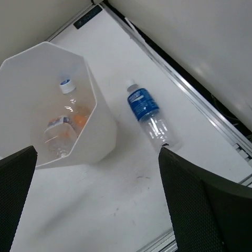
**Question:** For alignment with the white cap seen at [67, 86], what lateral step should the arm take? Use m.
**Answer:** Taken left-right from the claw, the white cap seen at [67, 86] is located 0.079 meters left.

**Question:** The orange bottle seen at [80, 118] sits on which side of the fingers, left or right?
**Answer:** Relative to the gripper, the orange bottle seen at [80, 118] is on the left.

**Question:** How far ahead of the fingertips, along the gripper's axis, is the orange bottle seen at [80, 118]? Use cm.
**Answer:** The approach-axis offset between the TCP and the orange bottle seen at [80, 118] is 25.8 centimeters.

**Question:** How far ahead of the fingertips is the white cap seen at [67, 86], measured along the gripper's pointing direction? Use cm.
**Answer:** The forward distance from the fingertips along the tool axis to the white cap seen at [67, 86] is 27.4 centimeters.

